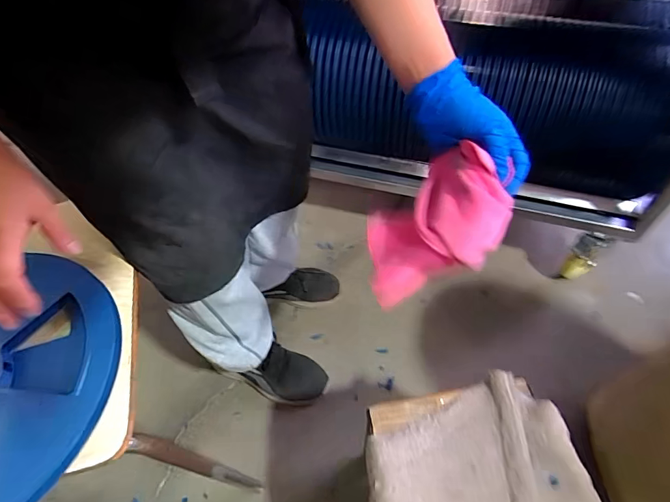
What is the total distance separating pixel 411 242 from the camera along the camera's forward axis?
0.477 meters

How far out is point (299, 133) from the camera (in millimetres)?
621

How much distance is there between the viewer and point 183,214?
0.519 meters

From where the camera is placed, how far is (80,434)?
15.46 inches

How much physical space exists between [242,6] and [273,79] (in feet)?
0.305

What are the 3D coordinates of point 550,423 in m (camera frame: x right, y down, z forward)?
(0.277, 0.222, 0.514)

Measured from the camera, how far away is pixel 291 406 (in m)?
0.812

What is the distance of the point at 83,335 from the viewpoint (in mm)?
463

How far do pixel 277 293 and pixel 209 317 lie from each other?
1.091ft

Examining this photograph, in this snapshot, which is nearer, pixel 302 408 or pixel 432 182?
pixel 432 182

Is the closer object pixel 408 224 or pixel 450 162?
pixel 450 162

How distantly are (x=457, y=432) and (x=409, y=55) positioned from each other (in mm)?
454

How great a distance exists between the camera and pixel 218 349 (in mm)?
713

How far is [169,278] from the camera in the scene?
1.826ft

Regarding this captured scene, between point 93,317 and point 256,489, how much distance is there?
1.537 feet

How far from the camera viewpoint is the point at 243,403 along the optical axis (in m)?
0.846

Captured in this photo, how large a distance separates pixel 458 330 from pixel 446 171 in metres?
0.696

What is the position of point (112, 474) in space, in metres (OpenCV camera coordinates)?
(-0.411, 0.415, 0.763)

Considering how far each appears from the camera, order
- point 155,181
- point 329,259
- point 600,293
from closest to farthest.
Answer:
point 155,181 → point 600,293 → point 329,259

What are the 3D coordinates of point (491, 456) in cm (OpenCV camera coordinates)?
(19.5, 25.5, 49.9)

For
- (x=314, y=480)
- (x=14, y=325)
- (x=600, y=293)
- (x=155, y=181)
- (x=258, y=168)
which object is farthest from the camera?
(x=600, y=293)

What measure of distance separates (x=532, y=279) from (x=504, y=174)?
67.2 cm

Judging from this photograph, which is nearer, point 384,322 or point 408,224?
point 408,224
